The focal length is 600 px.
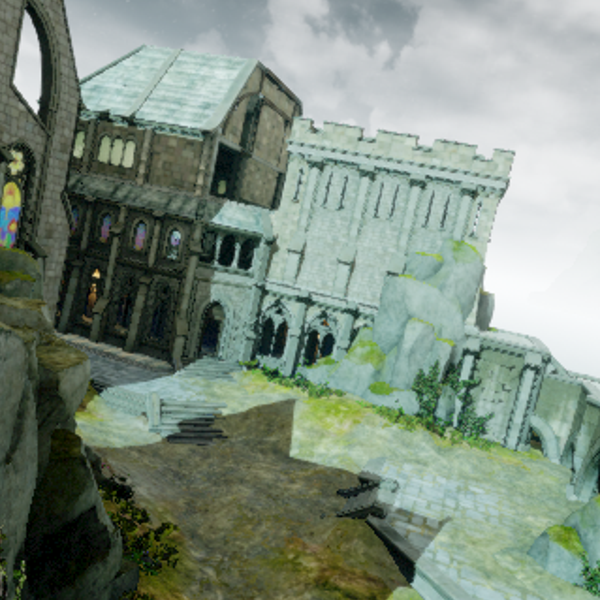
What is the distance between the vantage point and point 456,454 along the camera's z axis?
102ft

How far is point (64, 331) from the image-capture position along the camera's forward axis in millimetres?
39237

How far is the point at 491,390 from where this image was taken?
117 feet

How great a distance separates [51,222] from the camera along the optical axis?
107 ft

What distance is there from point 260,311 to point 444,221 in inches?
519

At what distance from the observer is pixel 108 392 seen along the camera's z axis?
3059 centimetres

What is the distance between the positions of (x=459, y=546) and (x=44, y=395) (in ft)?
51.6

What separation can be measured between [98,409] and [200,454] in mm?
5727

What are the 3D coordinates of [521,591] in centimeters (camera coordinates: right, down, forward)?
(717, 941, 1925)

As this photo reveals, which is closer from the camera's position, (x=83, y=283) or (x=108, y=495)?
(x=108, y=495)

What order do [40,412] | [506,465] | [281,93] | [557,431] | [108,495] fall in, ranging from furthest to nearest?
[281,93]
[557,431]
[506,465]
[108,495]
[40,412]

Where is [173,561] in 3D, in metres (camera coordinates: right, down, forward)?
(-3.89, 8.08, 18.48)

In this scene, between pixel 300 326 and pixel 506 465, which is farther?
pixel 300 326

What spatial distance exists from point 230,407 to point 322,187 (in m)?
15.6

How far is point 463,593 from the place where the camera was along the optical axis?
60.0 feet

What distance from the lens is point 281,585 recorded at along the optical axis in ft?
62.2

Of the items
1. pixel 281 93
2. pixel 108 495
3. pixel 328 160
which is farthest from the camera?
pixel 281 93

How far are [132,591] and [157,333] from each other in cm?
2702

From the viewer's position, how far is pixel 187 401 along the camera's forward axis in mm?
31440

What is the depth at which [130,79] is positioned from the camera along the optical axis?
1650 inches

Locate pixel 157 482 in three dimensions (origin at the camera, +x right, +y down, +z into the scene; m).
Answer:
(-5.75, 7.35, 24.14)

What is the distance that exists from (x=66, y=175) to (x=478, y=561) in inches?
1084

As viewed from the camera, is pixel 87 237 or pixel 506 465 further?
pixel 87 237
